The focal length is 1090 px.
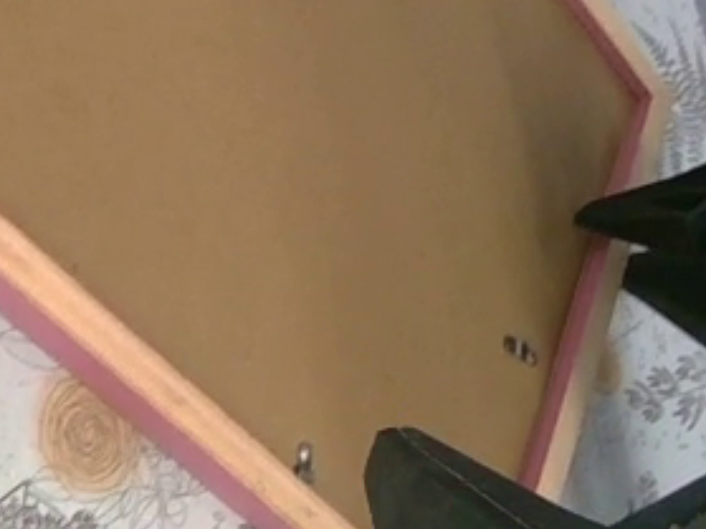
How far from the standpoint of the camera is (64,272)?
0.325 m

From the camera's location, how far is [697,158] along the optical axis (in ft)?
2.220

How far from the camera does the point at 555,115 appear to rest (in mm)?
557

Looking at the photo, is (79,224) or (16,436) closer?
(16,436)

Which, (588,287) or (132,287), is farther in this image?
(588,287)

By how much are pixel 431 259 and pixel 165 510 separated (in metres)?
0.168

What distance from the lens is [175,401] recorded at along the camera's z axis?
34.8 centimetres

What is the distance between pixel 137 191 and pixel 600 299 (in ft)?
0.851

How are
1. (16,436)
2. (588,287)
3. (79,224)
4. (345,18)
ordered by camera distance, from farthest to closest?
(588,287)
(345,18)
(79,224)
(16,436)

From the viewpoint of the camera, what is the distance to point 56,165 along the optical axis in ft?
1.113

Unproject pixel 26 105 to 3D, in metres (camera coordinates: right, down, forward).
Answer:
(-0.103, -0.051, 0.335)

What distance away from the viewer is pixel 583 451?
53.7 centimetres

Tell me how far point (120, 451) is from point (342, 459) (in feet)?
0.310

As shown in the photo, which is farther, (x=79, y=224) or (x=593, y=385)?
(x=593, y=385)

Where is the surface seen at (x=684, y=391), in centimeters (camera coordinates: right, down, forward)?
(16.3, 6.6, 61.5)

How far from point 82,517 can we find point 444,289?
19.6 centimetres

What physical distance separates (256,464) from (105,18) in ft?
0.523

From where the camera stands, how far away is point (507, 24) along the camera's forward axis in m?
0.543

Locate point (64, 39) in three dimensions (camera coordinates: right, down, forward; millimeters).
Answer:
(-94, -75, 351)

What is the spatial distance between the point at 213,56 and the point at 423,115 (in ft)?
0.376

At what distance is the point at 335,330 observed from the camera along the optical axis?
418 millimetres

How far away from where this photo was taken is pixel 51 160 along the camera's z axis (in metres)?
0.338

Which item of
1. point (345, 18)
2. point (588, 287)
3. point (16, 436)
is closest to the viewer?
point (16, 436)
